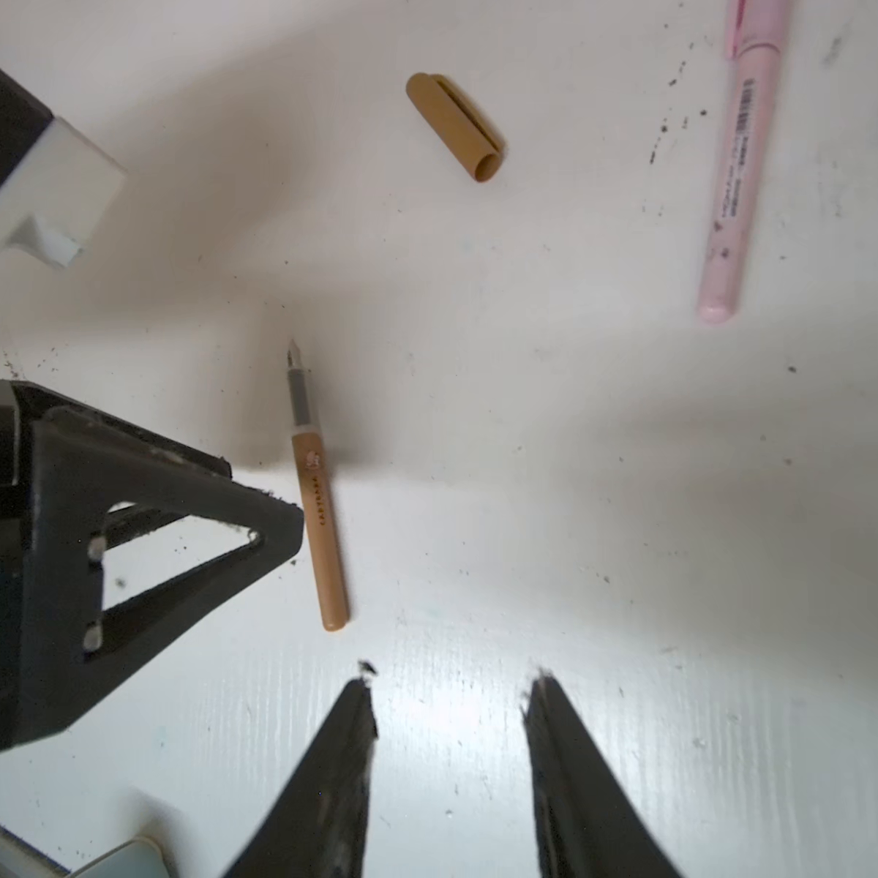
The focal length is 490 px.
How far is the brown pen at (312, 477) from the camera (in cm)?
21.1
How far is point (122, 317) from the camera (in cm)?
30.5
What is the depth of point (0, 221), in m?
0.115
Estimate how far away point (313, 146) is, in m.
0.247
